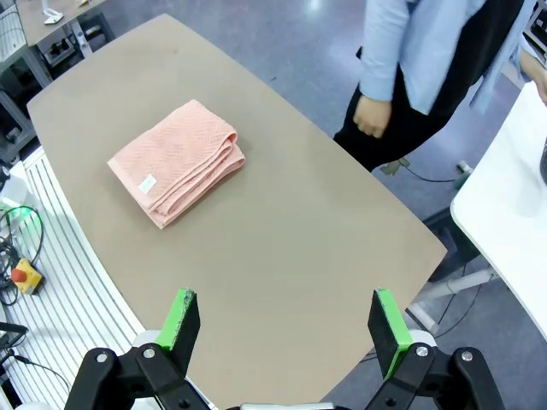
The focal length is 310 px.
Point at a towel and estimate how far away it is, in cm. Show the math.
Pixel: (175, 159)
Edges: (132, 197), (226, 122)
Size in pixels = sqrt((226 - 132)**2 + (197 - 122)**2) = 120 px
True size ~ 25.7 cm
Depth = focal length * true size / size in pixels = 310 * 25.7 / 120 = 66.4 cm
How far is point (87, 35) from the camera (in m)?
1.987
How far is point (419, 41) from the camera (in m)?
0.531
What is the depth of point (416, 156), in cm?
181.5
